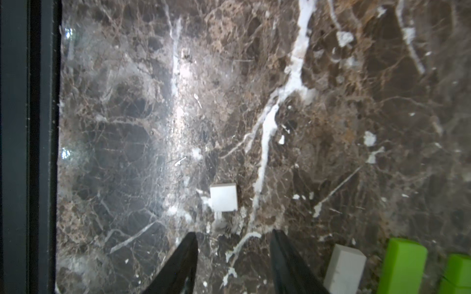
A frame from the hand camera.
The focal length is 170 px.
If a robot wrongly reported which side of the small white square plastic cap near (x=223, y=198) the pale grey rectangular usb drive near (x=345, y=264) is on, what did it report, right or left? left
If a divider were set up midway between the small white square plastic cap near (x=223, y=198) and the pale grey rectangular usb drive near (x=345, y=264), which compartment would the small white square plastic cap near (x=223, y=198) end up in, from the camera's view: right or left? left
